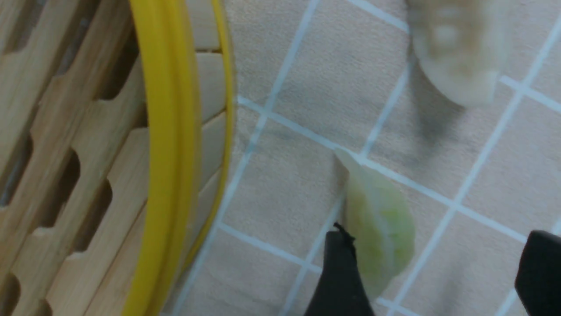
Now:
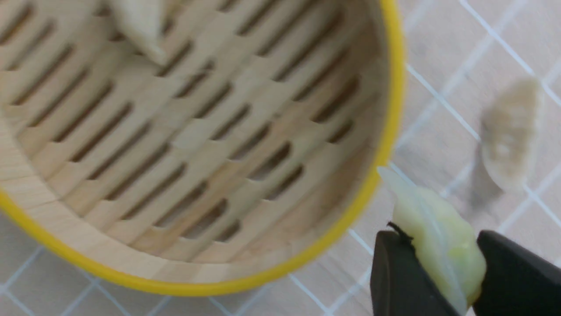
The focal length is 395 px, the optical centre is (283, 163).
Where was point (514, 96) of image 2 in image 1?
out of view
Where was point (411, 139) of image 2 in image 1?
[298, 67]
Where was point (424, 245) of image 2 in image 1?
moved
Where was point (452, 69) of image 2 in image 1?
out of view
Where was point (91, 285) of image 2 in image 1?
out of view
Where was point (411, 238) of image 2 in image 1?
on the gripper
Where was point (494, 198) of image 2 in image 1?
[455, 116]
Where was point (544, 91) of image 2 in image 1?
out of view
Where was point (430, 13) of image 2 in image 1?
out of view
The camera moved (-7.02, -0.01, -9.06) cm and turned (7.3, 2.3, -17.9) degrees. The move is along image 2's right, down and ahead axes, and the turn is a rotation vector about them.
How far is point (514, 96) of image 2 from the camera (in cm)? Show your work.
Same point in image 1: out of view, so can't triangulate
Depth by eye ~ 23.5 cm
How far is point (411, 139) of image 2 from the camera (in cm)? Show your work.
Same point in image 1: (298, 67)
Lens distortion: small
Without the rotation = (298, 67) rotated by (-7.3, -2.3, 17.9) degrees = (303, 125)
Shift in x = 303 - 411 = -108 px
Pixels from centre = 303 - 283 = 20 px
Depth = (focal length * move right - pixels from centre * move ahead) / shift = (395 * (-7.02) - 20 * (-9.06)) / (-108) = (-2772.9 - (-181.2)) / (-108) = -2591.7 / (-108) = 24.0 cm
